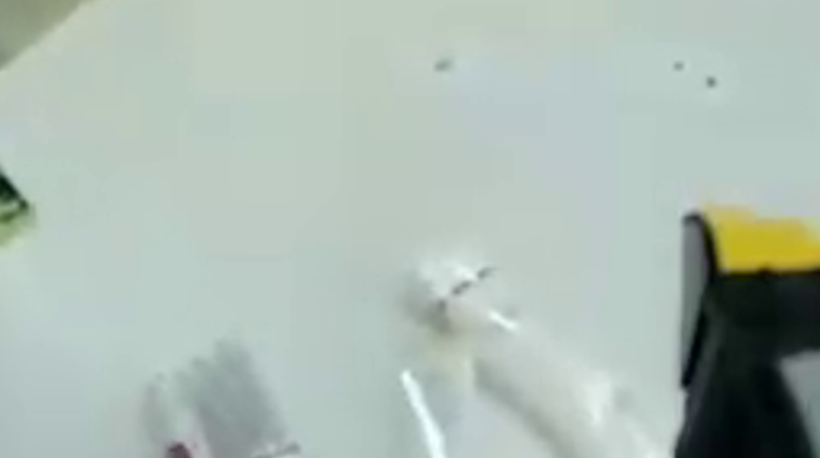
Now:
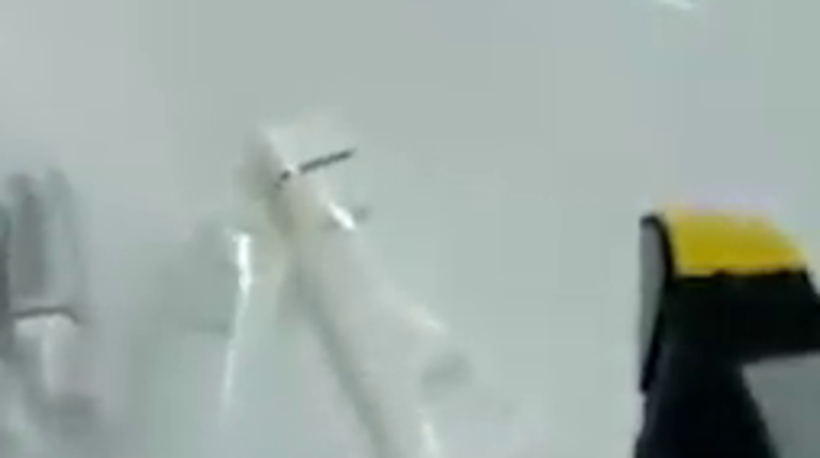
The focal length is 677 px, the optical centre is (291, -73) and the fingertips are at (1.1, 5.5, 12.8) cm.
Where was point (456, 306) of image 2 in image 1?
[614, 358]
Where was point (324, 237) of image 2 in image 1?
[492, 337]
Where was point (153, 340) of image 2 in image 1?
[399, 446]
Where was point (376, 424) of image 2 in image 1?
out of view
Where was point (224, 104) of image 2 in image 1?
[362, 258]
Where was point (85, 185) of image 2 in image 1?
[258, 345]
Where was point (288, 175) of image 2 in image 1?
[445, 299]
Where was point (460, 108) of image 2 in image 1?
[563, 216]
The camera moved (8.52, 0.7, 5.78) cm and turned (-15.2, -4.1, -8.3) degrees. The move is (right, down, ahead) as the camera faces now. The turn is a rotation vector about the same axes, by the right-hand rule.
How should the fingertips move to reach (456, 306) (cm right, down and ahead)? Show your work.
Same point in image 1: (614, 358)
Lens distortion: too large to triangulate
Depth ~ 24.3 cm
Right of the camera ~ 6.9 cm
Down from the camera ~ 15.8 cm
From the fingertips = (right, down, depth) - fingertips = (6.9, 15.8, 24.3) - (1.1, 5.5, 12.8) = (5.8, 10.3, 11.5) cm
Would closing now pinch that exact spot? no
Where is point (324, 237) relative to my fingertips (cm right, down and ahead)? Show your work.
Same point in image 1: (492, 337)
Lens distortion: too large to triangulate
Depth ~ 28.0 cm
Right of the camera ~ 1.5 cm
Down from the camera ~ 13.9 cm
From the fingertips = (right, down, depth) - fingertips = (1.5, 13.9, 28.0) - (1.1, 5.5, 12.8) = (0.4, 8.4, 15.2) cm
Would closing now pinch that exact spot? no
